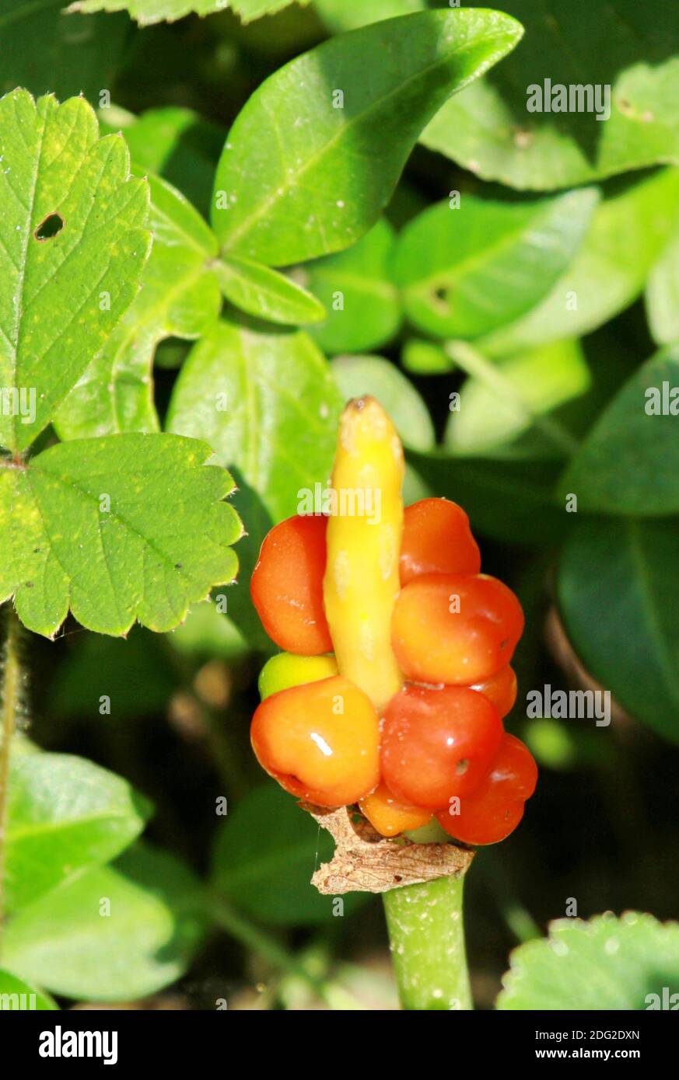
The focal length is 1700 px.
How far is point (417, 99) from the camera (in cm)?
13.5
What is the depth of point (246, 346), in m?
0.148
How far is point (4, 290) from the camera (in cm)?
13.5
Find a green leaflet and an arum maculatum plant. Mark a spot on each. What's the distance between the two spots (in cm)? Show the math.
Green leaflet: pixel (341, 130), depth: about 13.7 cm
Arum maculatum plant: pixel (393, 695), depth: about 11.3 cm
Difference in the image plane: about 4.3 cm
Depth difference = 13.7 - 11.3 = 2.4 cm
Total distance = sqrt(difference in the image plane^2 + depth difference^2) = sqrt(4.3^2 + 2.4^2) = 4.9 cm
